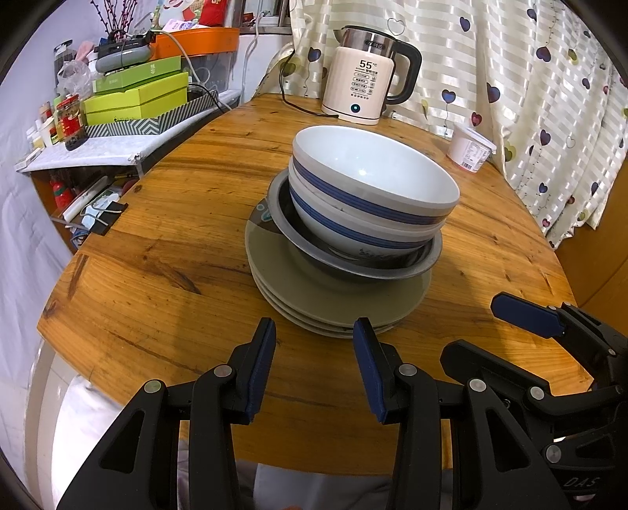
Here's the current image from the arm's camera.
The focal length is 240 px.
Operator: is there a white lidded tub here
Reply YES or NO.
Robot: YES.
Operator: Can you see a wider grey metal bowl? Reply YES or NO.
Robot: YES.
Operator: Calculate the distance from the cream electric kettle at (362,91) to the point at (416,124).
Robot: 0.269 m.
